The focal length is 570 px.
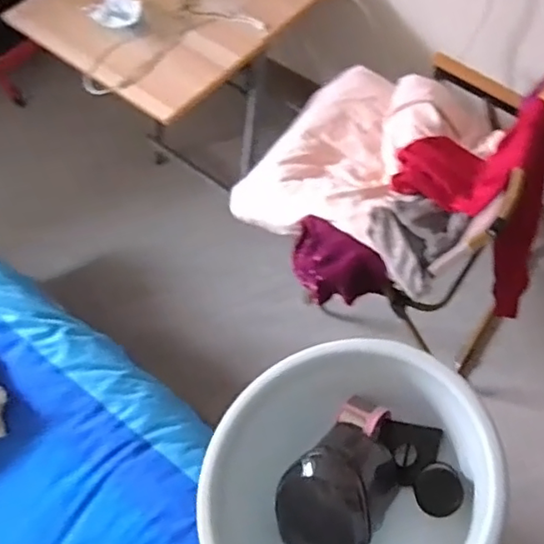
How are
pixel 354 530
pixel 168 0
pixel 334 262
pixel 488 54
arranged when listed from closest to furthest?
pixel 354 530 → pixel 334 262 → pixel 488 54 → pixel 168 0

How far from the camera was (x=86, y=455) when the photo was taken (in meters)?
0.95

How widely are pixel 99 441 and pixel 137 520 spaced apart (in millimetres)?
136

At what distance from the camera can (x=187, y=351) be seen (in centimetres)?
225.6

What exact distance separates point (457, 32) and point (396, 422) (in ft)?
3.50

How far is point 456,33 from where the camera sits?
1357 millimetres

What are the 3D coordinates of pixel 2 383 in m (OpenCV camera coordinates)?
(-0.402, 0.184, 1.031)

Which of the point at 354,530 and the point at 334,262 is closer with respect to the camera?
the point at 354,530

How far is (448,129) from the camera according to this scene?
1.23 metres

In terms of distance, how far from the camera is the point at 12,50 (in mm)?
2409

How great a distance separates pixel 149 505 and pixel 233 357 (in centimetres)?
124.0

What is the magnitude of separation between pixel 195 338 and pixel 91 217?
2.381 ft

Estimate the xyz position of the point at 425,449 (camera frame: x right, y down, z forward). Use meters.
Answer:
(0.181, 0.207, 0.629)

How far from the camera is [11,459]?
3.158ft

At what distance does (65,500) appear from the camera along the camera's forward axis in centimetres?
91.9

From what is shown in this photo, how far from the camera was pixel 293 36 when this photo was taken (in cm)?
191.1

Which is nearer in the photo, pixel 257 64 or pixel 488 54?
pixel 488 54

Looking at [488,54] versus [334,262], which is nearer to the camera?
[334,262]

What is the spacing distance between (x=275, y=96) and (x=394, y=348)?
4.440ft

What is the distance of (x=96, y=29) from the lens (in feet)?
5.38

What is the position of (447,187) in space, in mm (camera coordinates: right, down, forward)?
(358, -166, 1104)

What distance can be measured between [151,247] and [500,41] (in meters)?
1.39

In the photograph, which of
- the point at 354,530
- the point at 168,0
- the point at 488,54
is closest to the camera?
the point at 354,530
